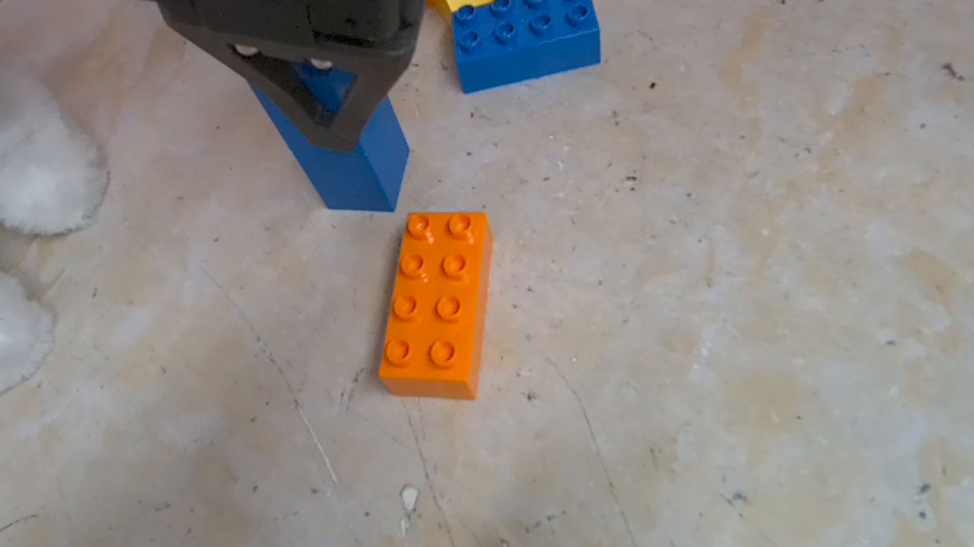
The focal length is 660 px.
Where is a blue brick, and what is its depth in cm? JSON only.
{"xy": [534, 36], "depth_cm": 28.8}
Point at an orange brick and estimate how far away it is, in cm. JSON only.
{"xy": [442, 275], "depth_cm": 24.1}
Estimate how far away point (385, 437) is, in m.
0.237
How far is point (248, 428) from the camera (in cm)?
24.9
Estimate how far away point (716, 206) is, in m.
0.254
